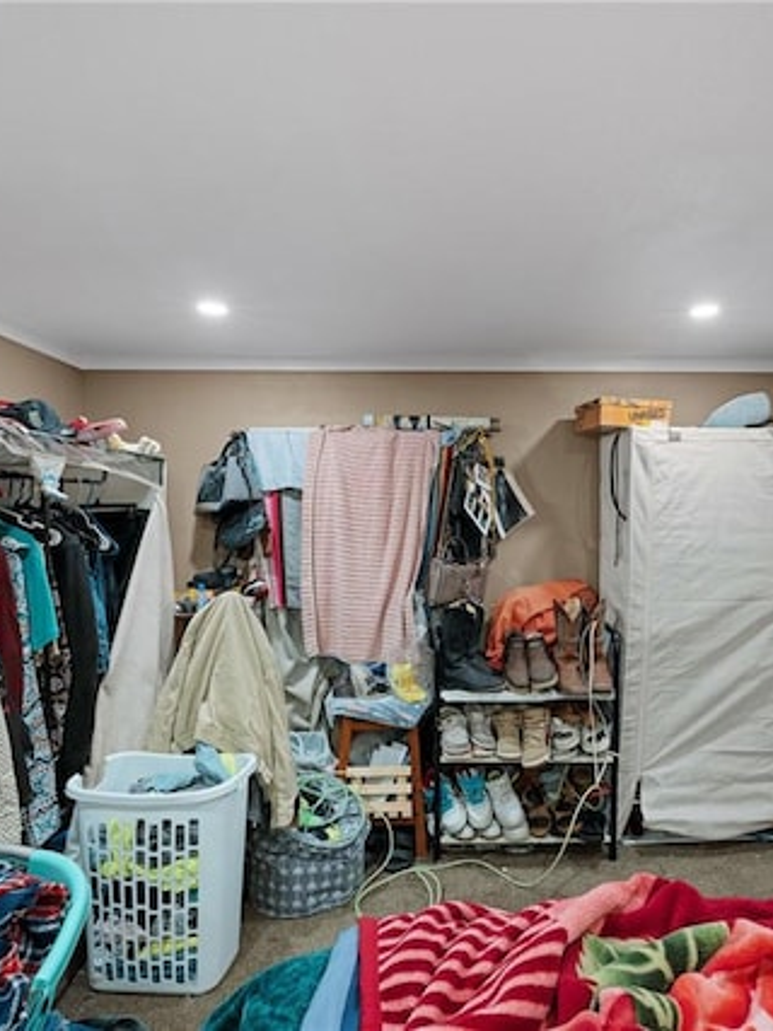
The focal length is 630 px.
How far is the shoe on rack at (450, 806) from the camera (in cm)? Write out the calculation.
Edge pixels: (446, 775), (453, 837)
Real size ~ 26.8 cm
Apparent size = sqrt((453 - 446)**2 + (837 - 775)**2) = 62 px
Depth = focal length * real size / apparent size = 630 * 26.8 / 62 = 272.3 cm
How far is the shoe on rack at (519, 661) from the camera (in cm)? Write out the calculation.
Edge pixels: (514, 633), (520, 689)
Real size ~ 24.7 cm
Apparent size = sqrt((520 - 514)**2 + (689 - 633)**2) = 56 px
Depth = focal length * real size / apparent size = 630 * 24.7 / 56 = 277.9 cm
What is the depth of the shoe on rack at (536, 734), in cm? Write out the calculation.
Edge pixels: (535, 707), (535, 768)
Real size ~ 26.5 cm
Apparent size = 768 - 707 = 61 px
Depth = focal length * real size / apparent size = 630 * 26.5 / 61 = 273.7 cm
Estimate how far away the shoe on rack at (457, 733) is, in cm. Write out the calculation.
Edge pixels: (449, 706), (458, 759)
Real size ~ 23.5 cm
Apparent size = sqrt((458 - 449)**2 + (759 - 706)**2) = 54 px
Depth = focal length * real size / apparent size = 630 * 23.5 / 54 = 274.2 cm
